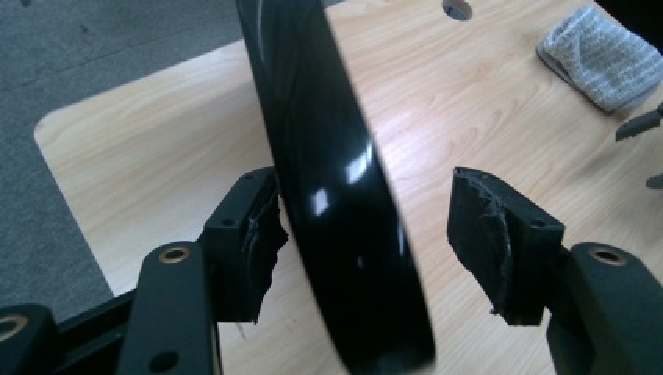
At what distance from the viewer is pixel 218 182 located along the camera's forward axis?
337mm

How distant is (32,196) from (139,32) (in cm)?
63.9

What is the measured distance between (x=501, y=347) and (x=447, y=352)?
55 mm

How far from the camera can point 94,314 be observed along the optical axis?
64 millimetres

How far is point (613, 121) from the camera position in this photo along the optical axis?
0.463 m

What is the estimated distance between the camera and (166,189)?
324 mm

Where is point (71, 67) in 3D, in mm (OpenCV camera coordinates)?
(-827, -381, 1073)

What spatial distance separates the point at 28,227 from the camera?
87.7 centimetres

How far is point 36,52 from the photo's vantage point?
1073mm

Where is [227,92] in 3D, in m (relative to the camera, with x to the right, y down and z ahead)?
(-0.114, -0.105, 0.378)

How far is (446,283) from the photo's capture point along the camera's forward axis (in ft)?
1.103

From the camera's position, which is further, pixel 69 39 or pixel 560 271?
pixel 69 39

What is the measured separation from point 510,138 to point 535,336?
22.8cm

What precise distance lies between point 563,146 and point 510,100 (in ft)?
0.288

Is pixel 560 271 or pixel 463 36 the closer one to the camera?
pixel 560 271

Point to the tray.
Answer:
(336, 188)

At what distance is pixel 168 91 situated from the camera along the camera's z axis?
14.42 inches

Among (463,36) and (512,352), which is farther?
(463,36)
